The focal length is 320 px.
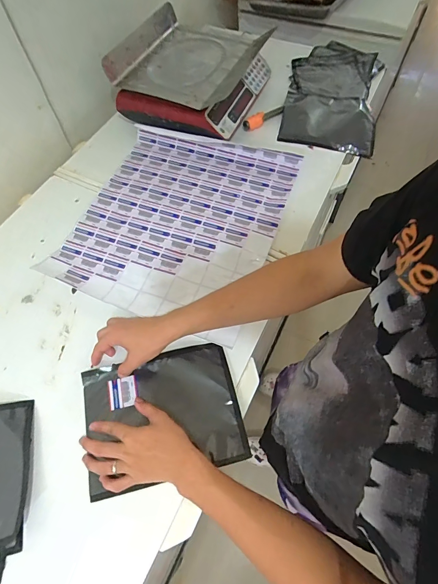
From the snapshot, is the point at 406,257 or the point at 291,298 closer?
the point at 406,257

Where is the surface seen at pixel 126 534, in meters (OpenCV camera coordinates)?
(-0.139, 0.365, 0.487)

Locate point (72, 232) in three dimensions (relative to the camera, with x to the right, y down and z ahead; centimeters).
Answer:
(-33.3, -13.5, 73.4)

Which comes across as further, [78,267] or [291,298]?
[78,267]

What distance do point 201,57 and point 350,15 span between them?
1.989 ft

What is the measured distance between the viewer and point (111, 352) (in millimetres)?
588

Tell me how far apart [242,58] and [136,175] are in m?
0.420

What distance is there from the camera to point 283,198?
0.751m

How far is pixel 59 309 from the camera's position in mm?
648

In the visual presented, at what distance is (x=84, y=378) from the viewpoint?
22.37 inches

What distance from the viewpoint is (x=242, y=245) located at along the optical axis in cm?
68.6

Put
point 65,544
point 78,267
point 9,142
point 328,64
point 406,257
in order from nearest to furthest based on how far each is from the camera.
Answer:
point 406,257, point 65,544, point 78,267, point 9,142, point 328,64

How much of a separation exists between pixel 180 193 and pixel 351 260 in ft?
1.623

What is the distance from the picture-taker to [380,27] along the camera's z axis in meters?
1.026

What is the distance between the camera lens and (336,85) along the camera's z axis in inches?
36.05

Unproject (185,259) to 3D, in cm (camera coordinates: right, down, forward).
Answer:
(-7.2, -7.0, 69.2)

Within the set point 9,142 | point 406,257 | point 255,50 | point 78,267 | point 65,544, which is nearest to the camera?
point 406,257

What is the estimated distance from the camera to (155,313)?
639 mm

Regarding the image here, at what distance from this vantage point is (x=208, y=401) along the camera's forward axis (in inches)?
22.11

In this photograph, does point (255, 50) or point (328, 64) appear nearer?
point (255, 50)

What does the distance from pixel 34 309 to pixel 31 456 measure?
27.4 cm

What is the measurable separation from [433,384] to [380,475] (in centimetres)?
8.5

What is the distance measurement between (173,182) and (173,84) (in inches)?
9.91
